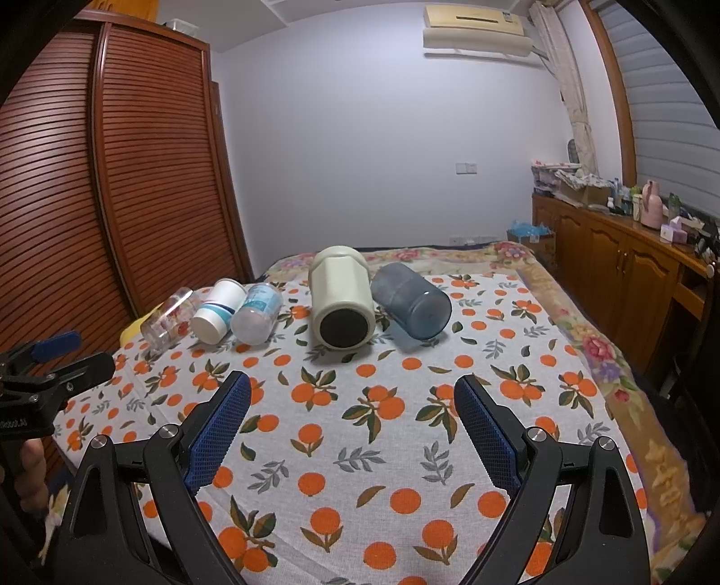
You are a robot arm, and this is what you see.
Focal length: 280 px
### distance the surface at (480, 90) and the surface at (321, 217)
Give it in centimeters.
175.0 centimeters

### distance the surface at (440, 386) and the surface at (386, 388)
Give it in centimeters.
5.3 centimeters

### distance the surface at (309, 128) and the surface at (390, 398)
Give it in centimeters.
227.1 centimeters

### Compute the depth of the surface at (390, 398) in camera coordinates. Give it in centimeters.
24.3 centimeters

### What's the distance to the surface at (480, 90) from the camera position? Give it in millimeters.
1543 millimeters

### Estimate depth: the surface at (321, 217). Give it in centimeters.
227.5 centimeters

